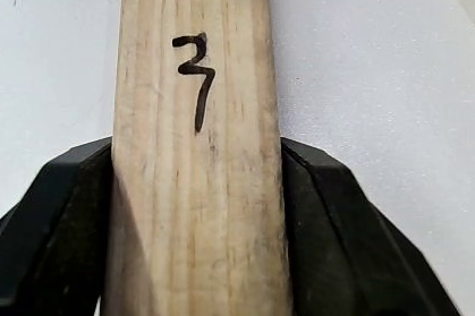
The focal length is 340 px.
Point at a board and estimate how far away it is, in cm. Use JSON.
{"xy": [198, 287], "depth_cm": 7.1}
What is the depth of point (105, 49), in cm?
12.1
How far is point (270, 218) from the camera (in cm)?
7.5
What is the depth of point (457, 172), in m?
0.11
